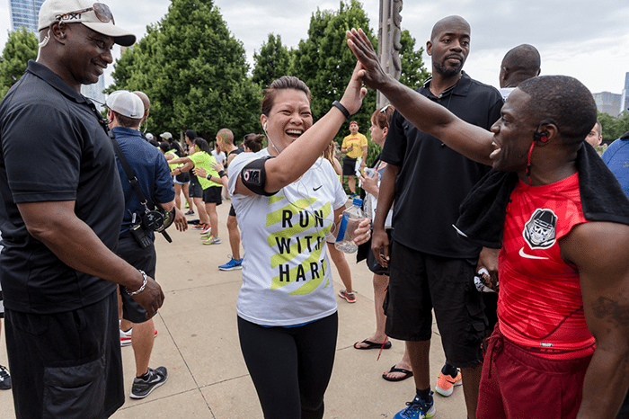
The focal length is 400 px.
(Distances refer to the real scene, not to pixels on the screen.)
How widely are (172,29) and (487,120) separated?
26931 millimetres

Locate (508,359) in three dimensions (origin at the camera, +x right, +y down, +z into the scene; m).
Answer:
(0.76, 0.59, 1.56)

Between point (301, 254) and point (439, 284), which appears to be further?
point (439, 284)

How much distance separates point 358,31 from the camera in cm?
165

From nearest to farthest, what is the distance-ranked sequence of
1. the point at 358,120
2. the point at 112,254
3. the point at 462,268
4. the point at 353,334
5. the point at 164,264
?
the point at 112,254, the point at 462,268, the point at 353,334, the point at 164,264, the point at 358,120

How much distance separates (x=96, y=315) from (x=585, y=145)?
2.04 m

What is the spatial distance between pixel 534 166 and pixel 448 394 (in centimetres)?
226

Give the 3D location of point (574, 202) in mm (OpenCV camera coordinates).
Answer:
(845, -22, 1294)

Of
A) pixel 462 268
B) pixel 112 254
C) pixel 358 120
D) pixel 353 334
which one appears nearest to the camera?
pixel 112 254

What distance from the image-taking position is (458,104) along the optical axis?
8.02ft

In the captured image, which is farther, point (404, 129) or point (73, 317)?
point (404, 129)

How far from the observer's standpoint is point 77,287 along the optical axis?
1669mm

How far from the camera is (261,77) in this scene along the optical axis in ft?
109

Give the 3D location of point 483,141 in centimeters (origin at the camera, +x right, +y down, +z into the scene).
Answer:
(74, -30, 175)

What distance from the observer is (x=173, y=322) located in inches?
168

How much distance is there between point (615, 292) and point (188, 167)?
7.11m

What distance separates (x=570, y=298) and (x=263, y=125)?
1.56 metres

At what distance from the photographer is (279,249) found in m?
1.88

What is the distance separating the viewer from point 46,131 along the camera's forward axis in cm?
147

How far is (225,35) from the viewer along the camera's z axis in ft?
86.2

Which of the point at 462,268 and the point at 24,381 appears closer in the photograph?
the point at 24,381

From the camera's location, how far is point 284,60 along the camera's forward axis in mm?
31078

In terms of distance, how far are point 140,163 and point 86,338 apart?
1838 millimetres
